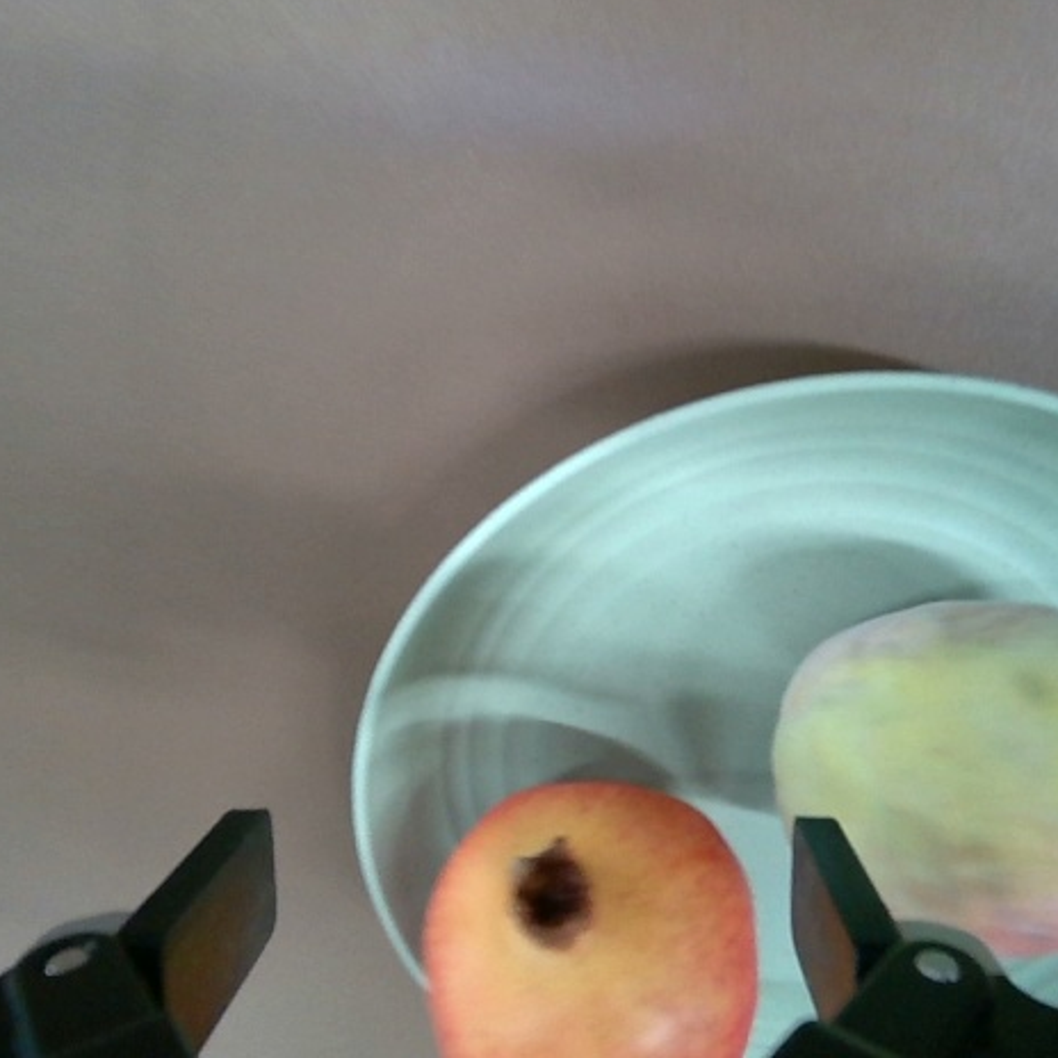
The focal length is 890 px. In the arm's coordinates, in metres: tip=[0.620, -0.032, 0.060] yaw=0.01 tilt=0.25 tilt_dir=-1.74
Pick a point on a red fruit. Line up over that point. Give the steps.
Red fruit: pixel (589, 920)
Where the gripper would land: (560, 686)
Offset right in the picture ≈ 0.009 m
Offset up in the picture ≈ -0.014 m
Picture right, in the arm's axes = (cos(yaw), sin(yaw)) = (cos(0.01), sin(0.01)) = (1.000, 0.010)
Picture up, in the arm's axes = (-sin(yaw), cos(yaw)) = (-0.010, 1.000)
Move = offset right × picture right + offset up × picture up = 0.009 × (1.000, 0.010) + (-0.014) × (-0.010, 1.000) = (0.009, -0.014) m
Goal = tip + move = (0.620, -0.032) + (0.009, -0.014) = (0.629, -0.046) m
Distance to move = √(0.009² + (-0.014)²) = 0.017 m
Lined up before moving (within 0.02 m)? 0.017 < 0.02, so yes
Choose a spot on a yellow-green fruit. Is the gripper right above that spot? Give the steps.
Yellow-green fruit: pixel (997, 769)
Where the gripper would land: (560, 686)
Offset right in the picture ≈ 0.081 m
Offset up in the picture ≈ 0.016 m (measured parallel to the ground, though from here the point appears below the landing spot)
Picture right, in the arm's axes = (cos(yaw), sin(yaw)) = (cos(0.01), sin(0.01)) = (1.000, 0.010)
Picture up, in the arm's axes = (-sin(yaw), cos(yaw)) = (-0.010, 1.000)
Move = offset right × picture right + offset up × picture up = 0.081 × (1.000, 0.010) + 0.016 × (-0.010, 1.000) = (0.081, 0.017) m
Goal = tip + move = (0.620, -0.032) + (0.081, 0.017) = (0.701, -0.015) m
Distance to move = √(0.081² + 0.017²) = 0.083 m
Lined up (within 0.02 m)? 0.083 ≥ 0.02, so no
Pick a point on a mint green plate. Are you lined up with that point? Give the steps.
Mint green plate: pixel (619, 578)
Where the gripper would land: (560, 686)
Offset right in the picture ≈ 0.014 m
Offset up in the picture ≈ 0.029 m
Picture right, in the arm's axes = (cos(yaw), sin(yaw)) = (cos(0.01), sin(0.01)) = (1.000, 0.010)
Picture up, in the arm's axes = (-sin(yaw), cos(yaw)) = (-0.010, 1.000)
Move = offset right × picture right + offset up × picture up = 0.014 × (1.000, 0.010) + 0.029 × (-0.010, 1.000) = (0.014, 0.029) m
Goal = tip + move = (0.620, -0.032) + (0.014, 0.029) = (0.634, -0.003) m
Distance to move = √(0.014² + 0.029²) = 0.032 m
Lined up (within 0.02 m)? 0.032 ≥ 0.02, so no
